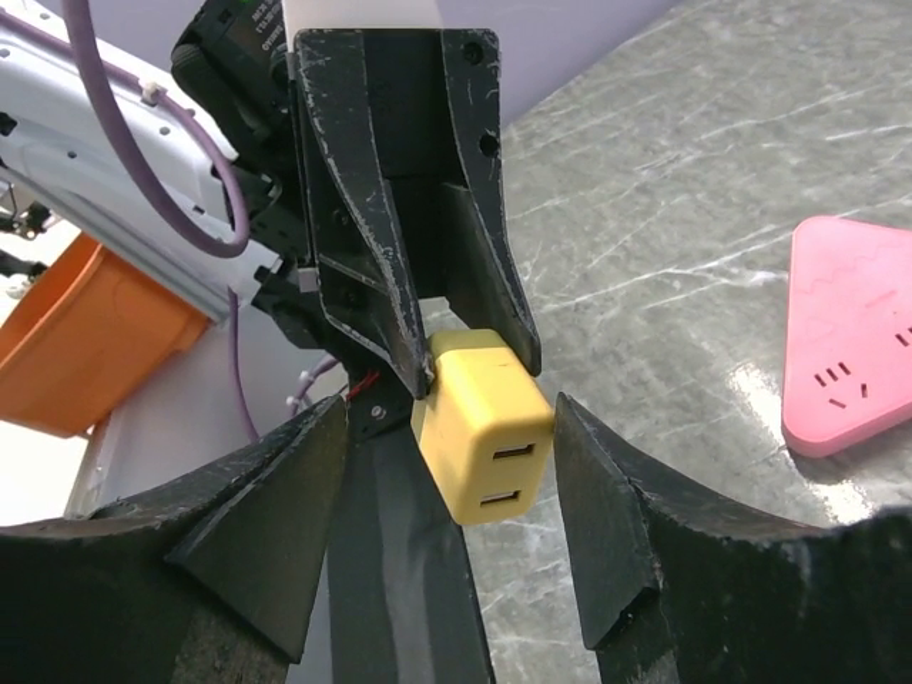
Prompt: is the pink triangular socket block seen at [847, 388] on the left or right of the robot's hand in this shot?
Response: right

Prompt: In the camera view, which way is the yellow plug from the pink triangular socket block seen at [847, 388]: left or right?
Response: left

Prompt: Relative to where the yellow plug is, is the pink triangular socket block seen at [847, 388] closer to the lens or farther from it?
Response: farther

